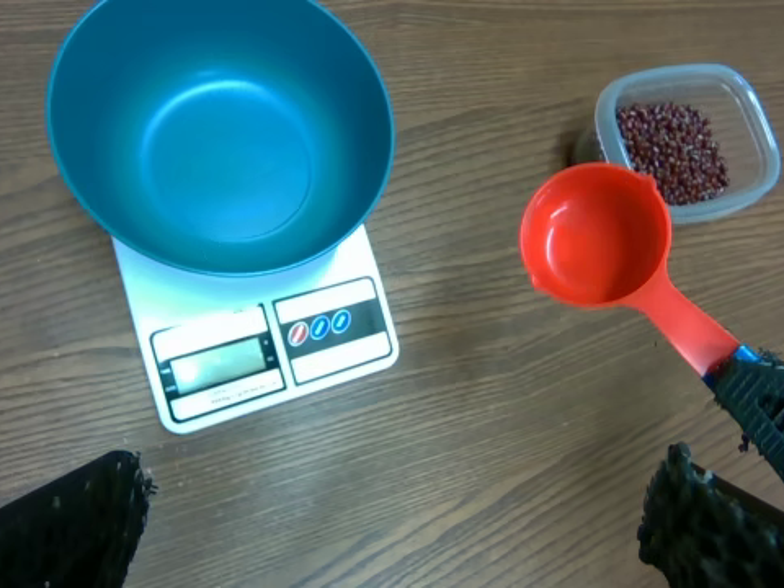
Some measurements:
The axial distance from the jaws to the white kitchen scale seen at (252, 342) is 21 centimeters.
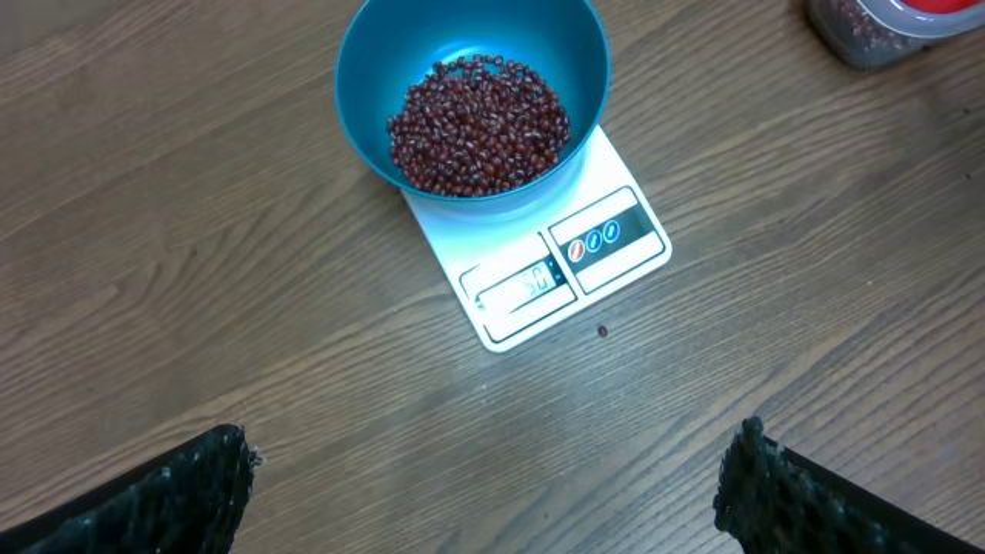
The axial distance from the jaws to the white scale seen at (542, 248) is 26 centimeters.
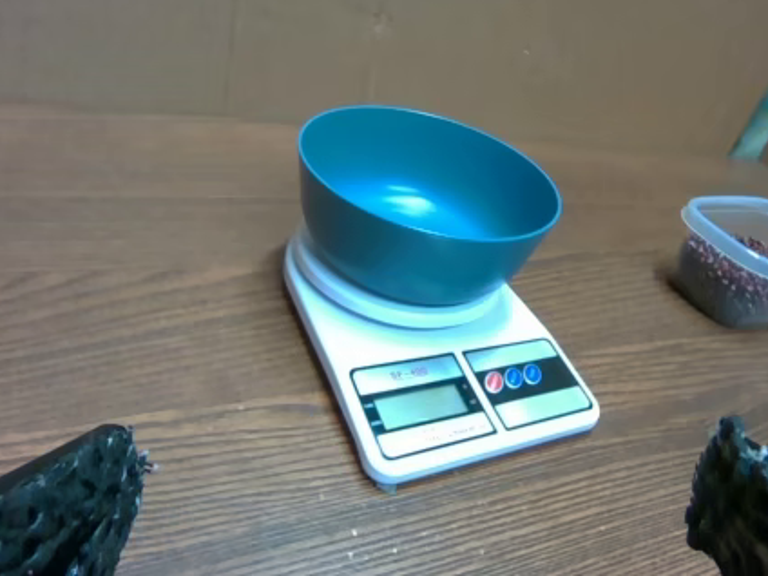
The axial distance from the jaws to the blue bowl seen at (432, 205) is 35 centimeters.
